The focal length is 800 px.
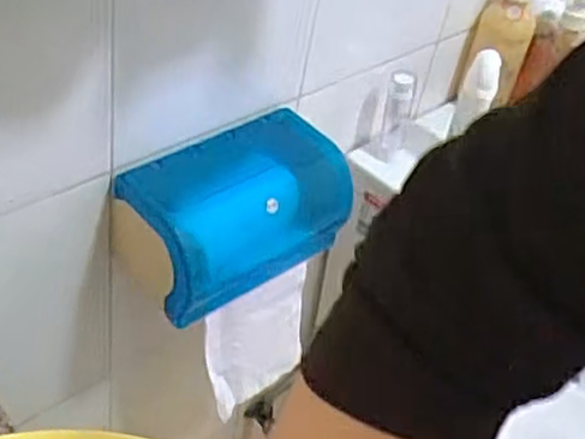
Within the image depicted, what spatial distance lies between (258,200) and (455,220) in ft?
1.65

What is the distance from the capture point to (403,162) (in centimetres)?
105.9

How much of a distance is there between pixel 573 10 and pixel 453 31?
0.16 m

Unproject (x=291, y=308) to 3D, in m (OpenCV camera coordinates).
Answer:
(-0.002, 0.107, 0.962)

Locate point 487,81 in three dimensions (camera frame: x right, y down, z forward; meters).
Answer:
(0.226, -0.161, 0.947)

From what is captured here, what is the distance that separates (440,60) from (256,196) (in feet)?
1.34

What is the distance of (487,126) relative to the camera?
11.70 inches

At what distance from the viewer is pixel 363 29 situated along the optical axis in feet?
3.43

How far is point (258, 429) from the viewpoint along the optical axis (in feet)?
4.40

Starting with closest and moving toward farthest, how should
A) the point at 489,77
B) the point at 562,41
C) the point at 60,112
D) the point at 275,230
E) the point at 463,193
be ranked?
the point at 463,193 < the point at 60,112 < the point at 275,230 < the point at 489,77 < the point at 562,41

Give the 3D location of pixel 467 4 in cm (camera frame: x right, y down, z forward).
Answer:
(23.5, -29.0, 109.2)

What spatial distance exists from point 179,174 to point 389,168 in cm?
35.7

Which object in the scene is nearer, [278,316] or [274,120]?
[274,120]

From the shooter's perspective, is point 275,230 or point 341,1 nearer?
point 275,230

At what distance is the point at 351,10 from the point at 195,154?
0.32 m

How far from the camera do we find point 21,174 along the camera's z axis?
745mm

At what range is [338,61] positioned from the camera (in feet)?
3.60

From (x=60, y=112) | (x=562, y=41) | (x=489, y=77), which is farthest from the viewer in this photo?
(x=562, y=41)

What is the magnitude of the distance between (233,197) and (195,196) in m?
0.04

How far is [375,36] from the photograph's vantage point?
3.519 ft

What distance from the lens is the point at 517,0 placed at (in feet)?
3.48

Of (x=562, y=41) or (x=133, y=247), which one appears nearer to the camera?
(x=133, y=247)

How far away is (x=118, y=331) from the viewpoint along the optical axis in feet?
3.14
